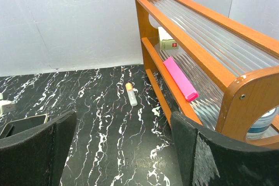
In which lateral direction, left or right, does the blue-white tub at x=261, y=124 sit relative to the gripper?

right

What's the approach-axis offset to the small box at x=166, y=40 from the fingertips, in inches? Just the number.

14.0

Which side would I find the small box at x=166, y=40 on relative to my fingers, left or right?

right

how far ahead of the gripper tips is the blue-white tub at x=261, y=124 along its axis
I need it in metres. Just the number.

0.020

